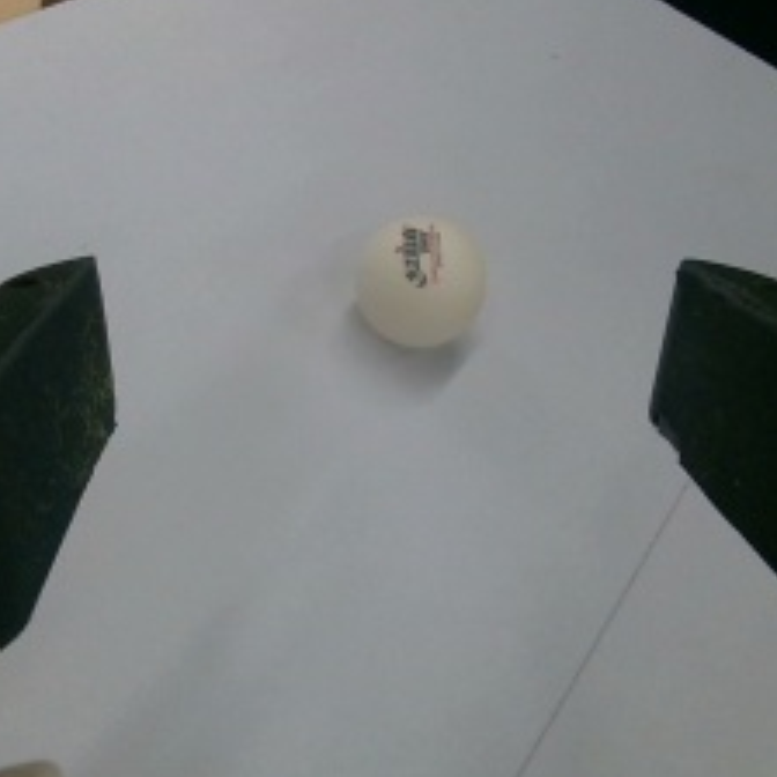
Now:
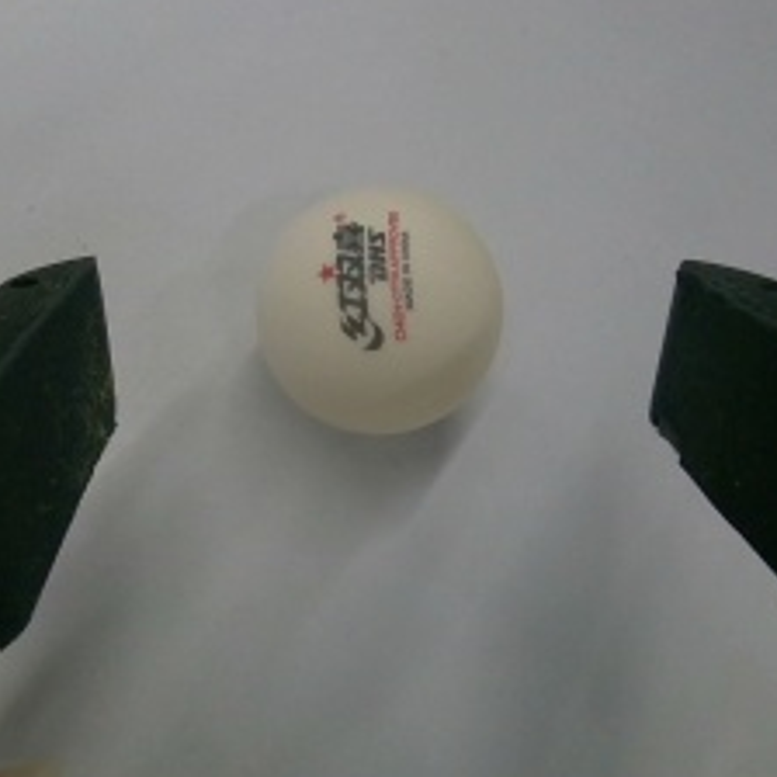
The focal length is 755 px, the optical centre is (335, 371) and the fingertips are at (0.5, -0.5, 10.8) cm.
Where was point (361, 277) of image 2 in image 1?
[416, 251]
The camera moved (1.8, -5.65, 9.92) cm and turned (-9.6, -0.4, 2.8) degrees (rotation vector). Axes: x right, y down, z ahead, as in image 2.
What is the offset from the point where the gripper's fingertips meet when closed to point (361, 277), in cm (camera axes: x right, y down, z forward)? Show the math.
In image 1: (416, 251)
Lens distortion: small
Corrected for the turn = (416, 251) rotated by (9.6, 0.4, -2.8) degrees = (416, 112)
Shift in y = 112 - 277 = -165 px
Pixels from centre = 112 - 371 = -259 px
Depth = (focal length × move down - pixels from centre × move ahead) / shift = (755 × (-5.65) - (-259) × 9.92) / (-165) = (-4265.75 - (-2569.28)) / (-165) = -1696.47 / (-165) = 10.3 cm
Right of the camera = (x - centre x) × depth / focal length = (361 - 335) × 10.3 / 755 = 0.4 cm
Down from the camera = (y - centre y) × depth / focal length = (277 - 371) × 10.3 / 755 = -1.3 cm
Offset = (right, down, depth) - fingertips = (0.4, -1.3, 10.3) - (0.5, -0.5, 10.8) = (-0.1, -0.8, -0.5) cm
Is that point where the fingertips would close? yes
